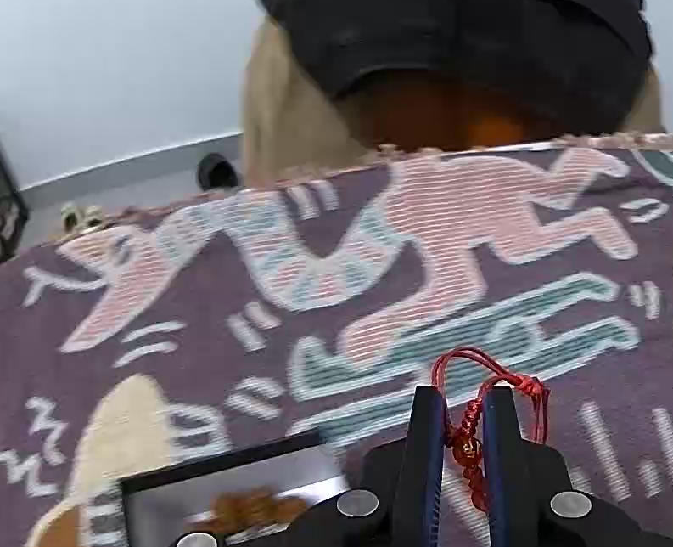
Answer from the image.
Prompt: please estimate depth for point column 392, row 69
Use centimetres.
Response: 49.0

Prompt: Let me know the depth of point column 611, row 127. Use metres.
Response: 0.533

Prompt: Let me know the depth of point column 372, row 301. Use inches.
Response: 13.4

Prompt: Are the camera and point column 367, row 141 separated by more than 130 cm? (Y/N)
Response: N

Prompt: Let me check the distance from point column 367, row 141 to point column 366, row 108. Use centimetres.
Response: 3.8

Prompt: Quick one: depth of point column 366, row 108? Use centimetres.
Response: 54.4

